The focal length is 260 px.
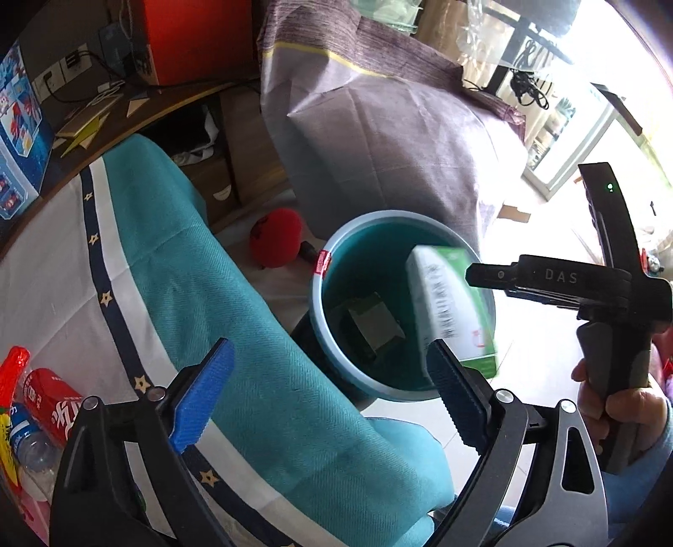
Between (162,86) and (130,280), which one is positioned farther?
(162,86)

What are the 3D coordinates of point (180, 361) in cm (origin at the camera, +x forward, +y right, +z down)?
(16.7, -11.4, 6.8)

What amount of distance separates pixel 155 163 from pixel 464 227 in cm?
42.9

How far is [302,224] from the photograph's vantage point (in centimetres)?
72.0

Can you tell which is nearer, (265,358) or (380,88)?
(265,358)

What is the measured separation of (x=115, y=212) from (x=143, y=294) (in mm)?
124

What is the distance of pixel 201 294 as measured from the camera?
193 mm

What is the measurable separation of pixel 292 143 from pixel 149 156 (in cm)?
23.5

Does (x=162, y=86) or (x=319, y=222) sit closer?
(x=162, y=86)

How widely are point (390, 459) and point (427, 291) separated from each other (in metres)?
0.166

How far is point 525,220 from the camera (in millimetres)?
536

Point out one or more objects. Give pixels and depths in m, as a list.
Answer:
- small olive carton [374,324]: 0.404 m
- round teal trash bin [320,295]: 0.263 m
- red plush toy [276,242]: 0.648 m

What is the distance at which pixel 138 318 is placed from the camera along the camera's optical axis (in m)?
0.175

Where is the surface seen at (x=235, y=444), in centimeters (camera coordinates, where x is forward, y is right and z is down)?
(14.8, -6.7, 12.4)

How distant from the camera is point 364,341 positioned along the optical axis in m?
0.391

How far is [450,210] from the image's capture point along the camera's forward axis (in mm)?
319

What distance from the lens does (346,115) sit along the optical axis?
34.7 cm

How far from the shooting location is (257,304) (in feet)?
0.667
